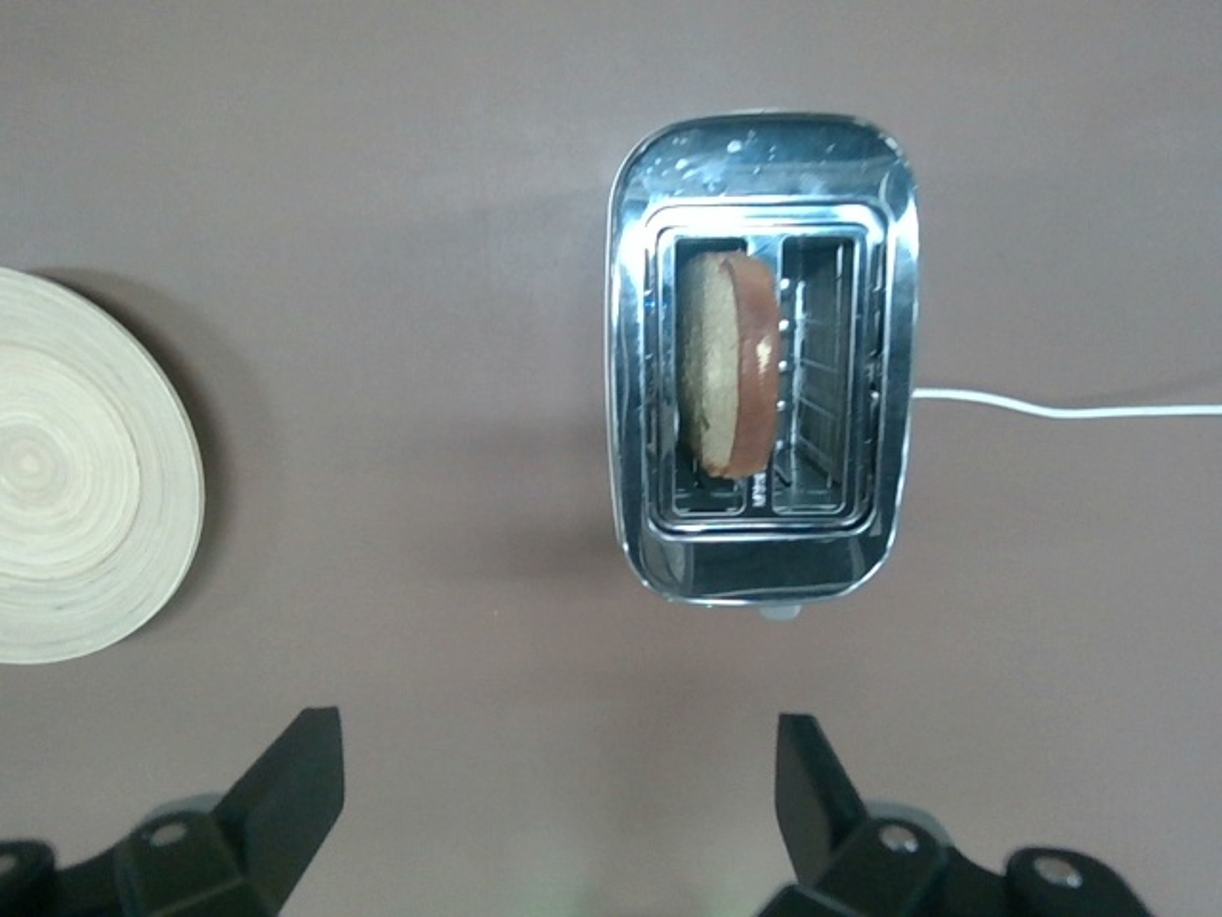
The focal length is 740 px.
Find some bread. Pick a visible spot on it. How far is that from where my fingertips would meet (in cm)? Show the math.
Where the fingertips would meet: at (567, 730), depth ≈ 16.4 cm
Bread: at (728, 287), depth ≈ 32.7 cm
Ahead = object depth - fingertip depth = 32.7 - 16.4 = 16.3 cm
Right of the fingertips ≈ 6.1 cm
Down from the fingertips ≈ -13.7 cm
Straight-line distance = √(ahead² + right² + down²) = √(16.3² + 6.1² + (-13.7)²) = 22.1 cm
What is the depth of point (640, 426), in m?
0.379
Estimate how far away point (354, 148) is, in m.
0.521
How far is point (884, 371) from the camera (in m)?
0.370
